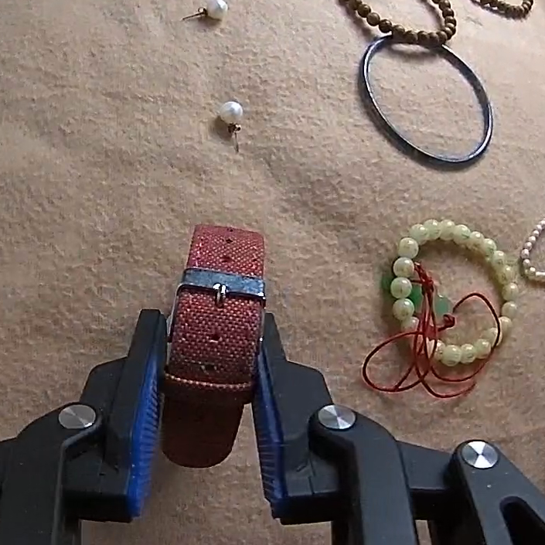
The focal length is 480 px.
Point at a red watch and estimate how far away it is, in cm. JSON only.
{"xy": [213, 329], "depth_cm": 10.0}
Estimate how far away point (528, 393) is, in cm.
15.3
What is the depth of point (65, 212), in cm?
15.4
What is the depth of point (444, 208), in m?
0.17
